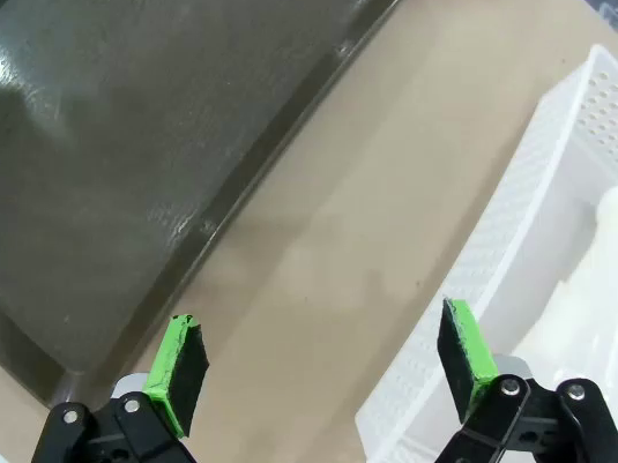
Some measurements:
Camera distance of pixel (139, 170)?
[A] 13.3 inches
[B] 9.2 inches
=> [B] 9.2 inches
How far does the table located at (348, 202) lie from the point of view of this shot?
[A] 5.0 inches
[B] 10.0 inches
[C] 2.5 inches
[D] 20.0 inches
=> [B] 10.0 inches
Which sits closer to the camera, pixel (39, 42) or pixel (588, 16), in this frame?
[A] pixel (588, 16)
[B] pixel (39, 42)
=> [B] pixel (39, 42)
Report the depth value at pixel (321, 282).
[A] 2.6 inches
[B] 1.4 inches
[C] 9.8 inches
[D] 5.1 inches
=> [C] 9.8 inches
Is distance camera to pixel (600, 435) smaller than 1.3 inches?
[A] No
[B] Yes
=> [A] No
